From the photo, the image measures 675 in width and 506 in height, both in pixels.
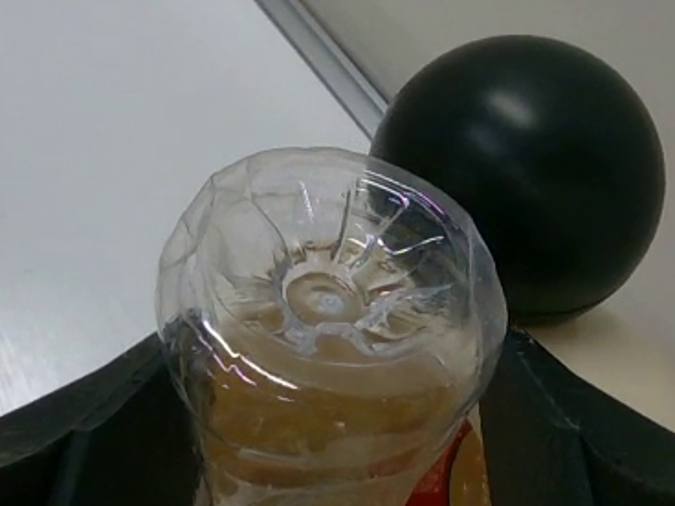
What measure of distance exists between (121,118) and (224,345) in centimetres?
55.4

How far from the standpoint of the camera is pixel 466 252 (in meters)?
0.141

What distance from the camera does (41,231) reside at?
1.820ft

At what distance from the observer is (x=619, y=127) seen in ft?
0.549

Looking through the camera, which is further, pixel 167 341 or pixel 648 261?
pixel 648 261

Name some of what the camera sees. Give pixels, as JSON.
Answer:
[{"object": "clear unlabelled bottle", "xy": [320, 351]}, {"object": "cream flamingo-print bin", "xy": [650, 371]}]

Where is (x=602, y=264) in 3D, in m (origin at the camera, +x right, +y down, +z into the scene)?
(0.066, 0.003, 0.176)

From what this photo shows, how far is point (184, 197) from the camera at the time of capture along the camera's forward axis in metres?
0.596

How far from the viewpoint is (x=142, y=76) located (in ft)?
2.176

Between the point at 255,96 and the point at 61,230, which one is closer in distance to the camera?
the point at 61,230

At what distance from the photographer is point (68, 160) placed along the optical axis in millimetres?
596

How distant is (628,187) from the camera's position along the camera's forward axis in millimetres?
168

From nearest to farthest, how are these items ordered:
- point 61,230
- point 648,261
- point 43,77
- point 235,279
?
1. point 235,279
2. point 648,261
3. point 61,230
4. point 43,77

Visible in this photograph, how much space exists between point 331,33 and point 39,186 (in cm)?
33.6

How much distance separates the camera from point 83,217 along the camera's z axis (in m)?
0.569

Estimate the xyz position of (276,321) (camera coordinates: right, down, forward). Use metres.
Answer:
(-0.010, 0.012, 0.125)

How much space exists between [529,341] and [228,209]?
0.060 meters

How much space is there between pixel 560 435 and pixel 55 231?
0.533 meters
